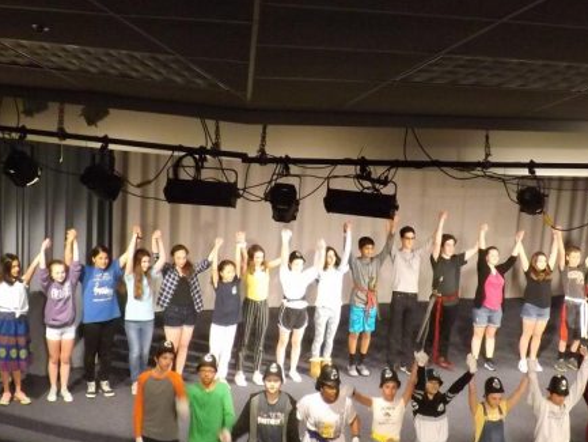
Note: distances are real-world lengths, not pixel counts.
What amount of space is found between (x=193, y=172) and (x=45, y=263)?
5.55 ft

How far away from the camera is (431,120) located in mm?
5611

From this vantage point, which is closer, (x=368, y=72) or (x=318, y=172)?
(x=368, y=72)

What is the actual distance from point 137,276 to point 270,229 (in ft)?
8.28

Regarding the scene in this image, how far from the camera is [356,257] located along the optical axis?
7.73 meters

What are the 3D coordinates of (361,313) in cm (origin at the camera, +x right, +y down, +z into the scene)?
(66, 89, 791)

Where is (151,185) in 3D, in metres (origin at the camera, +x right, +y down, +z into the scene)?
(-1.51, -0.38, 9.06)

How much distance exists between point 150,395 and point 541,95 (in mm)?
3201

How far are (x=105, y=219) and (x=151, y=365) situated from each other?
1.52 metres

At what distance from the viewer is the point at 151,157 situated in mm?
8884

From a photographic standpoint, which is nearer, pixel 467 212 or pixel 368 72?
pixel 368 72

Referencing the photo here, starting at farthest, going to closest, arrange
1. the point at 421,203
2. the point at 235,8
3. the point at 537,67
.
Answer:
the point at 421,203 → the point at 537,67 → the point at 235,8

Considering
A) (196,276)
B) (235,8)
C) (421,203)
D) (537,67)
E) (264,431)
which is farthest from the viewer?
(421,203)

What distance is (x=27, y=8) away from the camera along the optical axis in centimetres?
288

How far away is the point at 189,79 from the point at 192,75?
16 centimetres

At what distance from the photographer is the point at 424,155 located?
7741mm

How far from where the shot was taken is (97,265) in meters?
7.38

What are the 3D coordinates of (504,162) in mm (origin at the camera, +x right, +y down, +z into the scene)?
(1878, -521, 7240)

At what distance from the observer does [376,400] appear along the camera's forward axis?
5.51m

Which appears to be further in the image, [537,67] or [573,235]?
[573,235]

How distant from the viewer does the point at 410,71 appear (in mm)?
3673

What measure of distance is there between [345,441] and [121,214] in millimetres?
4453

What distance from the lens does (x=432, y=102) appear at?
192 inches
